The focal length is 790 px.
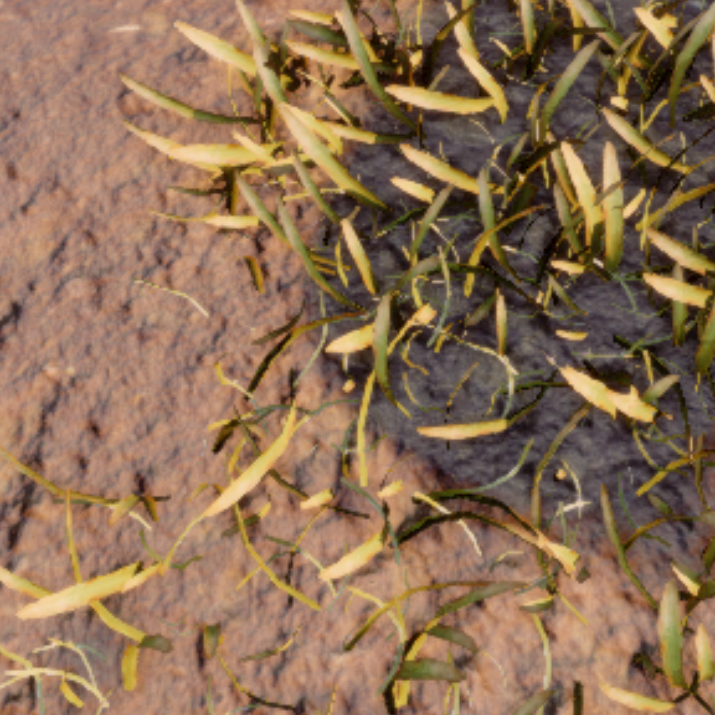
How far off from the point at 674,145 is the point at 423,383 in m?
1.91

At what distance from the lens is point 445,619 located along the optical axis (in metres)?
3.27

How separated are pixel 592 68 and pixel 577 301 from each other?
5.05 ft

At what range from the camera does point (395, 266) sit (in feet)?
12.8

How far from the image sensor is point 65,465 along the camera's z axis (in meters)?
3.74

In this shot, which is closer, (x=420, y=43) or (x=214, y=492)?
(x=214, y=492)

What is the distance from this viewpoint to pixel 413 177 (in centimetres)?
412

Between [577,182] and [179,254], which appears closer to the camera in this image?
[577,182]

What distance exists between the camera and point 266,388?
3.73 metres

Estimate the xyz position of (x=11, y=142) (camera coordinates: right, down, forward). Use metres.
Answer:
(-1.96, -1.26, 4.54)

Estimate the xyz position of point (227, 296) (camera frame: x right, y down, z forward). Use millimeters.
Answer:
(-627, -330, 3953)

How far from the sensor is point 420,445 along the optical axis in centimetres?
355

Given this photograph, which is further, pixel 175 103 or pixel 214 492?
pixel 175 103

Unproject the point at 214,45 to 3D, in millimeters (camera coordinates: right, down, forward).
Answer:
(-715, -1585, 3853)

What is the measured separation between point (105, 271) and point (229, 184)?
803 mm

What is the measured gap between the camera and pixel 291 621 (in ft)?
11.0

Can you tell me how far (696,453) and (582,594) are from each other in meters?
0.71

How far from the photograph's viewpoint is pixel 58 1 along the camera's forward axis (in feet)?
16.3

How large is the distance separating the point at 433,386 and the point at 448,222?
89cm

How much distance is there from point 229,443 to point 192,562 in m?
0.50

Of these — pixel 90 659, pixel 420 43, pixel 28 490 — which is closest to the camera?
pixel 90 659

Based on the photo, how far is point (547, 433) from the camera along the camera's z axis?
3.50 metres

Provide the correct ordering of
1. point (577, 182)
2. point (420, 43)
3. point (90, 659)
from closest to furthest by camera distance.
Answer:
point (577, 182)
point (90, 659)
point (420, 43)
